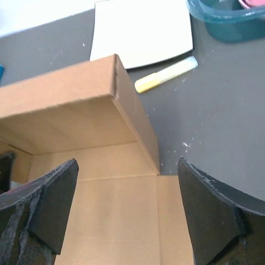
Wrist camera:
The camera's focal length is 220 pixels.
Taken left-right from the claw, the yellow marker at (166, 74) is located 6 cm right.
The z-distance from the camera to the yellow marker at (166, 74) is 39 cm.
